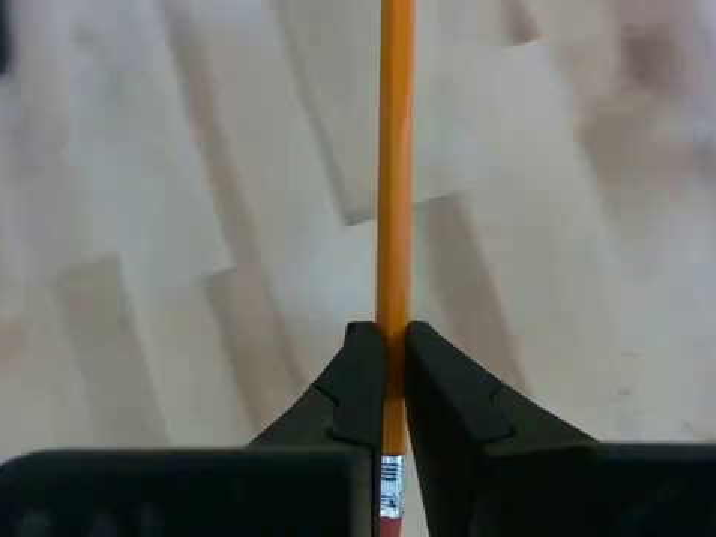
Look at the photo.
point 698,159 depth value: 165 millimetres
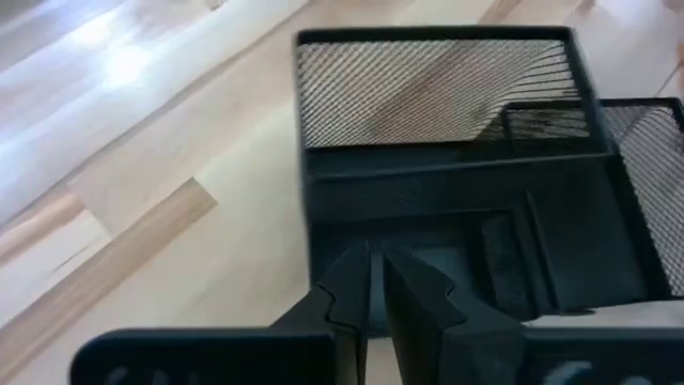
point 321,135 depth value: 214 millimetres
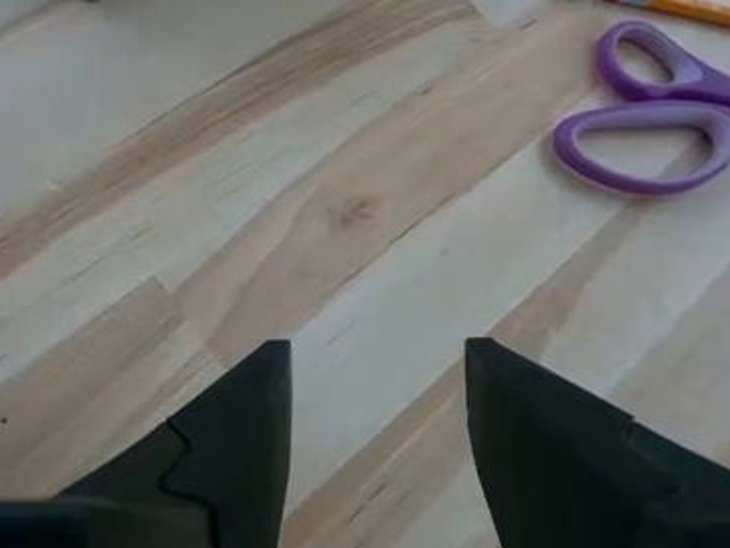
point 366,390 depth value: 222 millimetres
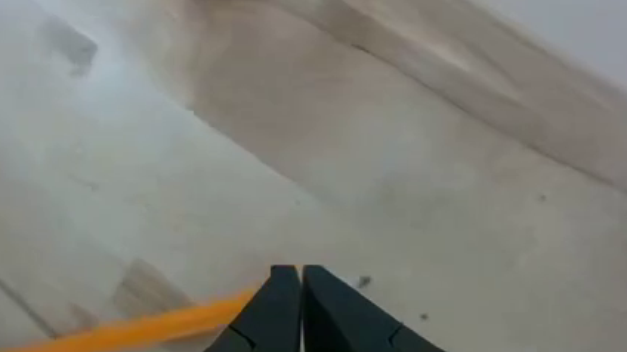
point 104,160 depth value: 138 millimetres
